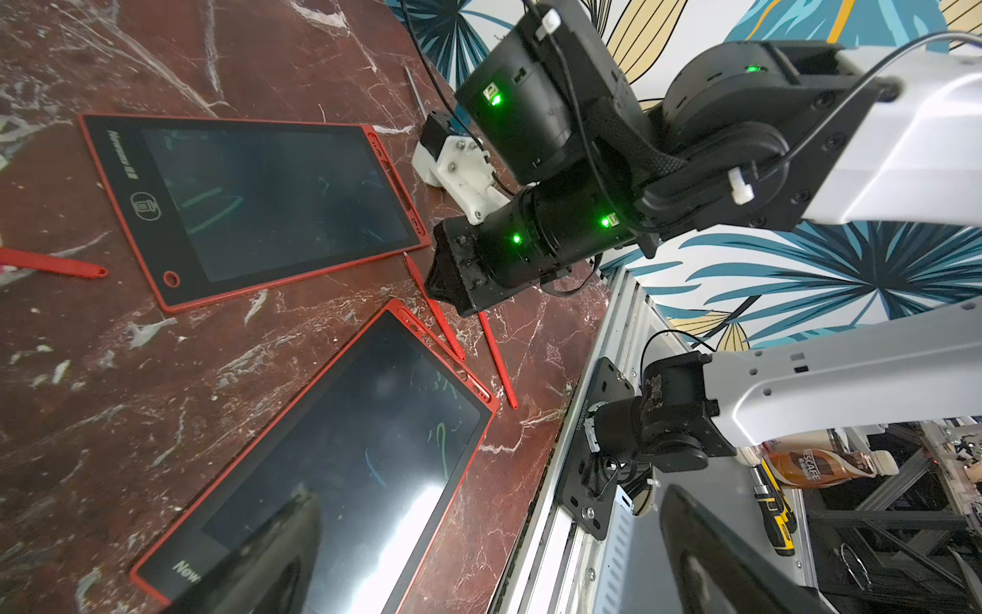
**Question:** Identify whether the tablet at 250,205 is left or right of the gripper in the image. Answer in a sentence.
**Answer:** The tablet at 250,205 is positioned to the gripper's left.

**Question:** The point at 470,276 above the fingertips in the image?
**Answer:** Yes.

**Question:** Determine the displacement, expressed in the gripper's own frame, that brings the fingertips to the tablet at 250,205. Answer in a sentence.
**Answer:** Shift 19.1 cm left, 3.0 cm up and 21.7 cm forward.

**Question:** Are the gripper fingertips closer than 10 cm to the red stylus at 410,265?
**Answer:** no

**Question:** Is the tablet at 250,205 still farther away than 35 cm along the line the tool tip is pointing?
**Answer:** no

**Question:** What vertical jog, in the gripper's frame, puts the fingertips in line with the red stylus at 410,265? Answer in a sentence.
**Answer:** You'd move 3.6 cm down.

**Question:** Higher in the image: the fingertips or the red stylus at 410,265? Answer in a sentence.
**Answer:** The red stylus at 410,265 is higher in the image.

